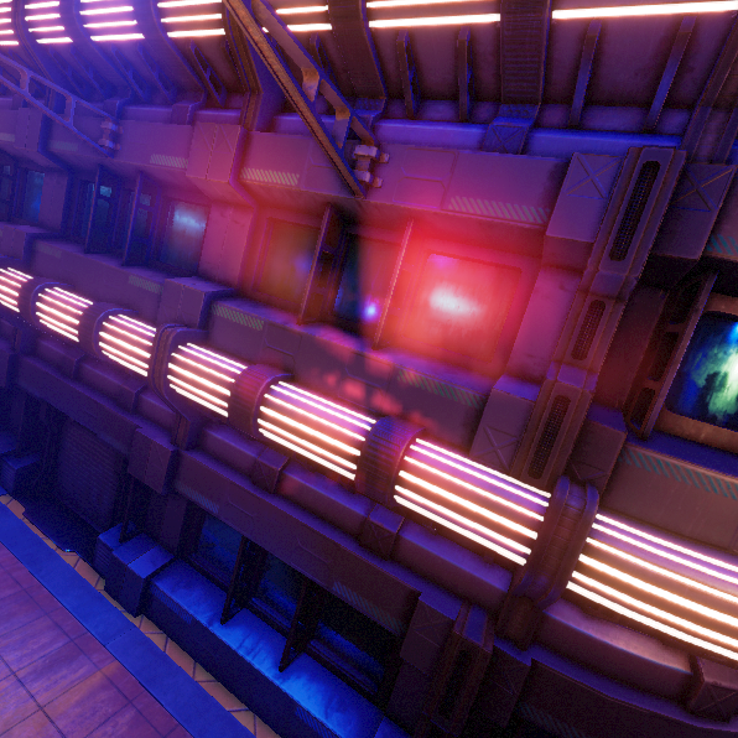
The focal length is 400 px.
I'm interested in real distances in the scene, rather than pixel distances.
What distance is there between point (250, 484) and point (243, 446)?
610 millimetres

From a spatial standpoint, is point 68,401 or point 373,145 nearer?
point 373,145

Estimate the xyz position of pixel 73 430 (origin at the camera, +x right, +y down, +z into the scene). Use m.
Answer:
(-6.24, 1.30, 8.28)

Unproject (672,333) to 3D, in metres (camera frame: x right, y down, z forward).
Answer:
(2.88, -0.33, 3.79)

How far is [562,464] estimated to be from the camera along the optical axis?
3.54m

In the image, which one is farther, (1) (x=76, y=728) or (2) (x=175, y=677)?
(2) (x=175, y=677)

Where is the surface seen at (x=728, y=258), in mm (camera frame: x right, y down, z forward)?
(2948, -904, 3301)

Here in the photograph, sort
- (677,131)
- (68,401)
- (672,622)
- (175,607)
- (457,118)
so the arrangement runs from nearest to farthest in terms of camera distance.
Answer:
(672,622) < (677,131) < (457,118) < (175,607) < (68,401)

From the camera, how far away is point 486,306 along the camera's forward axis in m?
4.80

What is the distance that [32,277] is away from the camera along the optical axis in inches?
284

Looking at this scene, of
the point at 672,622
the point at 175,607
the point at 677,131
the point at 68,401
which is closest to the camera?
the point at 672,622

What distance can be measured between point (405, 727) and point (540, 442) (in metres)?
4.24

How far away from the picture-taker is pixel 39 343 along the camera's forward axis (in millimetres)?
8274

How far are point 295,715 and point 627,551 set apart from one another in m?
4.83

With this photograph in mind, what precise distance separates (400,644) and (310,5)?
25.2 feet

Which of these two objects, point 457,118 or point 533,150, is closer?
point 533,150

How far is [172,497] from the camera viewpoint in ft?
22.2

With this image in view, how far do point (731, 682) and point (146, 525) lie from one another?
8.19 m

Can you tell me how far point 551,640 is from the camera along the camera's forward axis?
410 centimetres

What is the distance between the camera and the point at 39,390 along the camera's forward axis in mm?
7775

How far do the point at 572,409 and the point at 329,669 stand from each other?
503 centimetres

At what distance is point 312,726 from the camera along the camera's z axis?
5051mm

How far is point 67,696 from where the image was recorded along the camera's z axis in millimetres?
5028
